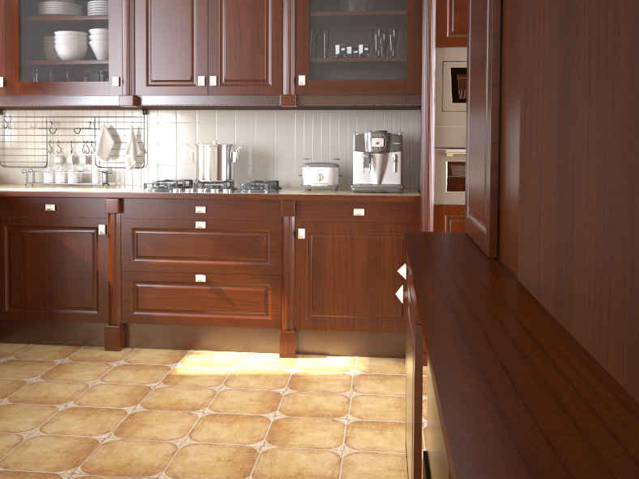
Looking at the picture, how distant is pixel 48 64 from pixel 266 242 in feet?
4.95

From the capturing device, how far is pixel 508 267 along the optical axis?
4.91 feet

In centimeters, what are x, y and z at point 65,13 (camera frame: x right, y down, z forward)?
(-134, -119, 365)

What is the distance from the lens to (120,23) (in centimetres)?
362

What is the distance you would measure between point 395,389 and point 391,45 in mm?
1653

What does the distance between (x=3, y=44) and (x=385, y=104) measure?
206cm

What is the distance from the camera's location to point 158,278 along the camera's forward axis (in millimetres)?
3658

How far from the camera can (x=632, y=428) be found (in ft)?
2.20

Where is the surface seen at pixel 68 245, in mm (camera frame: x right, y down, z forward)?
(-1297, 28, 3680)

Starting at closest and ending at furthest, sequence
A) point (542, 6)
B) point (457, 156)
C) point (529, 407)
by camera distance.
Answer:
point (529, 407), point (542, 6), point (457, 156)

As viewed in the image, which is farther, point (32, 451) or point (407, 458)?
point (32, 451)

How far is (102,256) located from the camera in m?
3.67

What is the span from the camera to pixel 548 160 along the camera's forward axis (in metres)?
1.36

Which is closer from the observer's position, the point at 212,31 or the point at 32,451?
the point at 32,451

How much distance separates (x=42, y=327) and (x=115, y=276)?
0.51 m

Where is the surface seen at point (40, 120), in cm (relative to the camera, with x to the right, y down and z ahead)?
(-167, -71, 421)

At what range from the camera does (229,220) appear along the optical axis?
11.8 ft

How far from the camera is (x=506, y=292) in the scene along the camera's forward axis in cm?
126

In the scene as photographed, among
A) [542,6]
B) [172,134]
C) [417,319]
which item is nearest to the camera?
[542,6]

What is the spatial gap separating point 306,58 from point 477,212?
198 cm

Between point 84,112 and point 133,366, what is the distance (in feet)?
5.32

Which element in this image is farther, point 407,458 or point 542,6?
point 407,458

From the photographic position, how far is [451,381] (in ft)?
2.60
